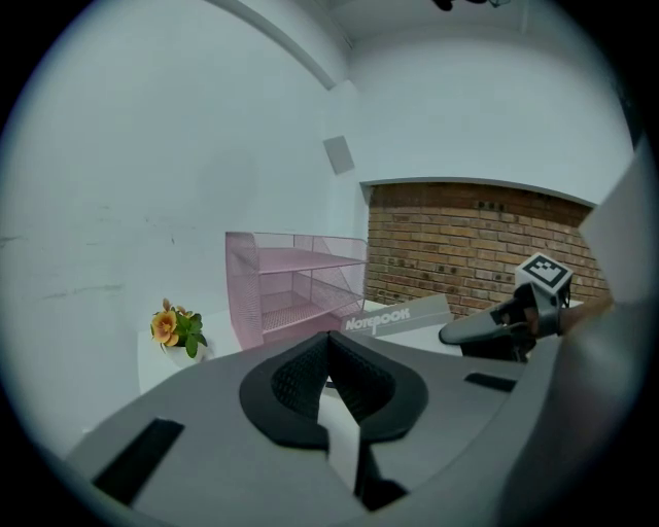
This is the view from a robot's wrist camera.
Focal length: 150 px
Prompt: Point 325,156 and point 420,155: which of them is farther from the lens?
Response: Point 325,156.

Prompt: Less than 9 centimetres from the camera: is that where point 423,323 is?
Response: No.

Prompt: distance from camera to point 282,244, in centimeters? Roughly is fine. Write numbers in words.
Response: Fifty-two centimetres.

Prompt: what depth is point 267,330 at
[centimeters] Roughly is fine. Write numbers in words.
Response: Eighteen centimetres.

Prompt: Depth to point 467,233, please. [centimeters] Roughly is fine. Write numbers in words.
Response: Seventy-one centimetres.

